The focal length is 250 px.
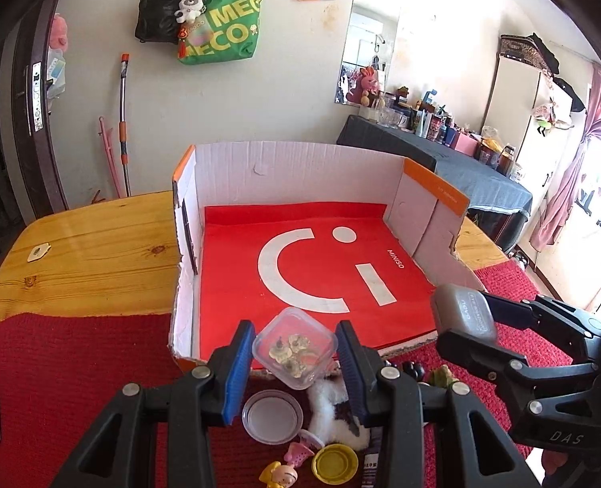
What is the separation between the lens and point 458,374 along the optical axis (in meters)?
0.17

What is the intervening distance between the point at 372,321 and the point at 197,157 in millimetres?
251

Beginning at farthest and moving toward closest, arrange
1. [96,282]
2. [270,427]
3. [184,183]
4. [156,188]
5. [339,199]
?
1. [156,188]
2. [339,199]
3. [96,282]
4. [184,183]
5. [270,427]

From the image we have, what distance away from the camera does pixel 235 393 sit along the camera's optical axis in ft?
0.24

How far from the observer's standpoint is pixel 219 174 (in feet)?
0.88

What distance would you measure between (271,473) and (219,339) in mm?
111

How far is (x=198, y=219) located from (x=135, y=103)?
107.0 cm

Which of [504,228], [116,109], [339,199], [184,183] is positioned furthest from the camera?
[504,228]

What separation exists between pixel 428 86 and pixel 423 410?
5.609ft

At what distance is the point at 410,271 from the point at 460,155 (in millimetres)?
1143

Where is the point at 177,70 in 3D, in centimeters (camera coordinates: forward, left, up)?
(80.9, 54.8, 81.2)

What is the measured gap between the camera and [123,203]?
343mm

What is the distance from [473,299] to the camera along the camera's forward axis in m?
0.13

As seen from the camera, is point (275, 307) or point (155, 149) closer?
point (275, 307)

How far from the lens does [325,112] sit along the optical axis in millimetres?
1177

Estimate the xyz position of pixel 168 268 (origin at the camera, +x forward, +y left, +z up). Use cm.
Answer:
(24.4, 14.6, -2.5)

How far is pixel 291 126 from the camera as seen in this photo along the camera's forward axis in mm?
1182

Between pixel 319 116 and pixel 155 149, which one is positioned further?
pixel 319 116

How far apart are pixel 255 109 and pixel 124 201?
3.065 feet

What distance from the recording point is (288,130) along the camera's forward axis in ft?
3.91

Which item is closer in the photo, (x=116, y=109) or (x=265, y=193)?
(x=265, y=193)

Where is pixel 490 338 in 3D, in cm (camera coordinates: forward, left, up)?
(10.5, -11.4, -5.3)

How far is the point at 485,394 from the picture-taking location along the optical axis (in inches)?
6.10
